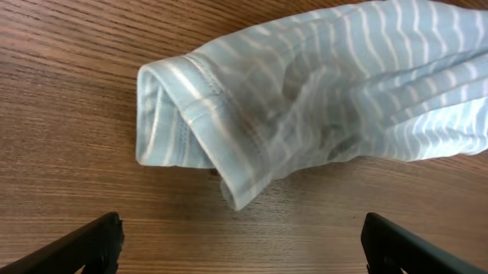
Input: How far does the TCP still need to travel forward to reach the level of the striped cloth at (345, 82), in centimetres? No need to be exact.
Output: 8
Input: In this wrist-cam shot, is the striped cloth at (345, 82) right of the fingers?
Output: yes
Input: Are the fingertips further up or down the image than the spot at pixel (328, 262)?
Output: up
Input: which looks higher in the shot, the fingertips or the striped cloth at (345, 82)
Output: the striped cloth at (345, 82)
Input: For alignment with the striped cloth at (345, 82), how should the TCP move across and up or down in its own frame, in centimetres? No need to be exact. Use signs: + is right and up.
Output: 6, 4
